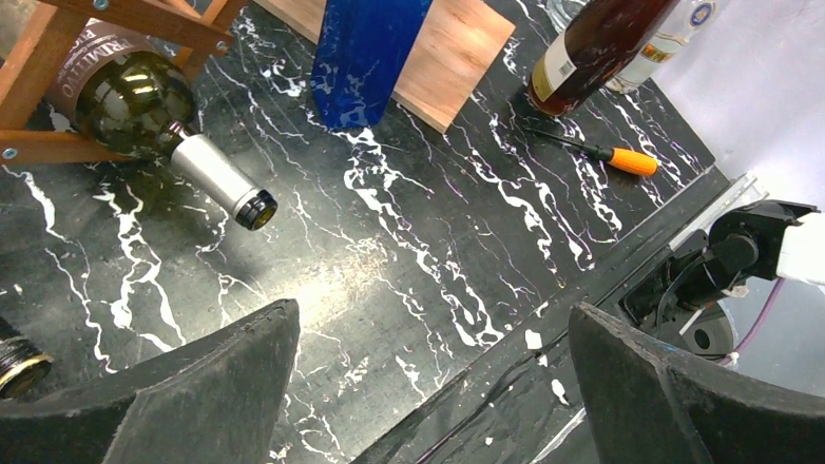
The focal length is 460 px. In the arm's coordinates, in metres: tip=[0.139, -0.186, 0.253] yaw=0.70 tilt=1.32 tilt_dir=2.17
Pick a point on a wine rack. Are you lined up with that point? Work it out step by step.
Wine rack: pixel (196, 36)
Where the gripper would land if lowered vertically: (316, 397)
Offset right in the image ≈ -0.123 m
Offset up in the image ≈ 0.224 m
Image right, in the arm's axes = (cos(yaw), sin(yaw)) = (cos(0.70), sin(0.70)) = (0.765, 0.644)
Image up, in the arm's axes = (-sin(yaw), cos(yaw)) = (-0.644, 0.765)
Move = offset right × image right + offset up × image up = -0.123 × (0.765, 0.644) + 0.224 × (-0.644, 0.765) = (-0.238, 0.092) m
New position = tip + move = (0.139, -0.186) + (-0.238, 0.092) = (-0.099, -0.094) m
Distance to move = √((-0.238)² + 0.092²) = 0.255 m
Lined up (within 0.02 m)? 0.255 ≥ 0.02, so no
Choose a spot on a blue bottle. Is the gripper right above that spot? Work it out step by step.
Blue bottle: pixel (370, 29)
Where the gripper would land if lowered vertically: (316, 397)
Offset right in the image ≈ -0.008 m (as if seen from straight overhead; perspective puts the point's pixel right of the landing spot)
Offset up in the image ≈ 0.253 m
Image right, in the arm's axes = (cos(yaw), sin(yaw)) = (cos(0.70), sin(0.70)) = (0.765, 0.644)
Image up, in the arm's axes = (-sin(yaw), cos(yaw)) = (-0.644, 0.765)
Move = offset right × image right + offset up × image up = -0.008 × (0.765, 0.644) + 0.253 × (-0.644, 0.765) = (-0.169, 0.188) m
New position = tip + move = (0.139, -0.186) + (-0.169, 0.188) = (-0.030, 0.002) m
Distance to move = √((-0.169)² + 0.188²) = 0.253 m
Lined up (within 0.02 m)? 0.253 ≥ 0.02, so no
